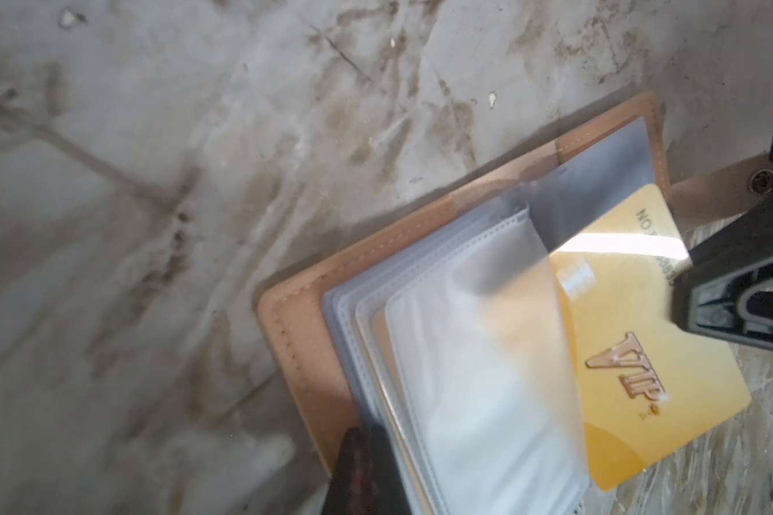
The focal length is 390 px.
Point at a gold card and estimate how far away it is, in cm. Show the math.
Pixel: (661, 380)
Endpoints: (581, 233), (677, 448)
Apparent span = √((677 - 581)² + (448 - 233)²) = 235 px
Real span ≈ 7.4 cm
Distance from the camera = focal length · real span / apparent span = 390 · 7.4 / 235 = 12.3 cm
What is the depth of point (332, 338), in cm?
9.1
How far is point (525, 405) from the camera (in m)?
0.11
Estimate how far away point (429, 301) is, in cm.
9.7
